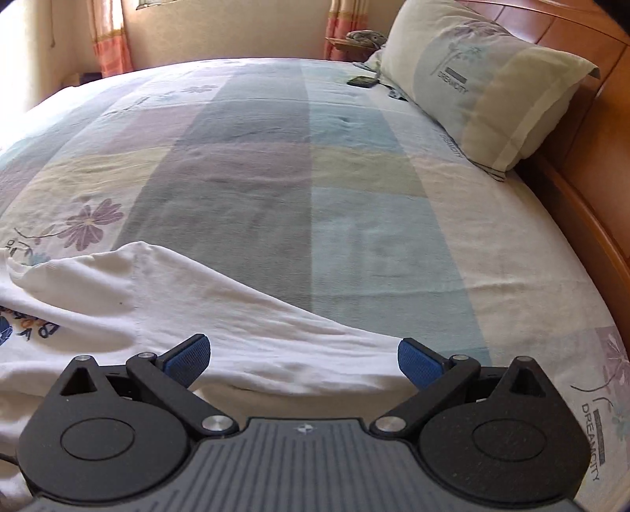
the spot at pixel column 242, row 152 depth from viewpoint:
43.5 centimetres
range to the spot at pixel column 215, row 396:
19.0 centimetres
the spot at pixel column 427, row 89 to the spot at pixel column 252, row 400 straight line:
73.3 centimetres
